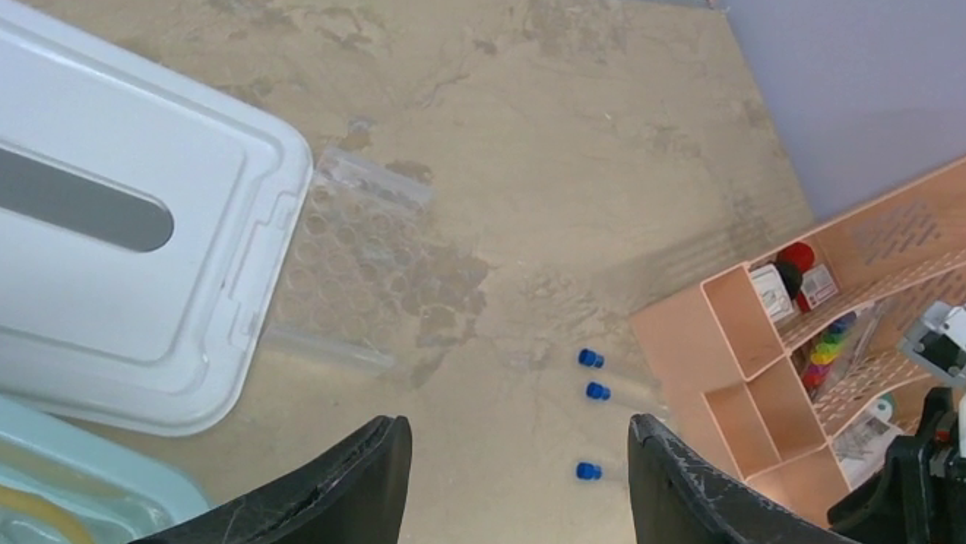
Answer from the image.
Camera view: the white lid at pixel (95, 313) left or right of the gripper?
left

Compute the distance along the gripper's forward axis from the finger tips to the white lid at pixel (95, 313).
roughly 0.141 m

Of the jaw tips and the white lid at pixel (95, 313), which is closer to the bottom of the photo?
the jaw tips

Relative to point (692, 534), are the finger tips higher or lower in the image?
higher

